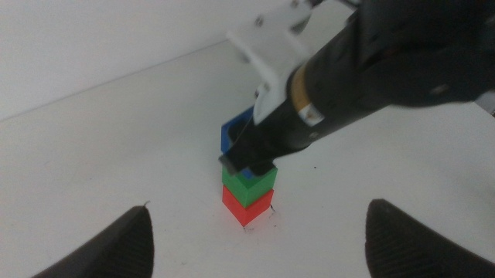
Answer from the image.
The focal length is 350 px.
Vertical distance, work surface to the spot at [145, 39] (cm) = 6
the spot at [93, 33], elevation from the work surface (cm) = 10
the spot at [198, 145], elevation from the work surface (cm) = 0
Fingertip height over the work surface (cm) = 35
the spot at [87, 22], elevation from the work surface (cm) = 12
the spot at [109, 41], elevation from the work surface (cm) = 8
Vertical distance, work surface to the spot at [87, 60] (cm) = 5
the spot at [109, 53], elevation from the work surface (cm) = 6
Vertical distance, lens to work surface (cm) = 47
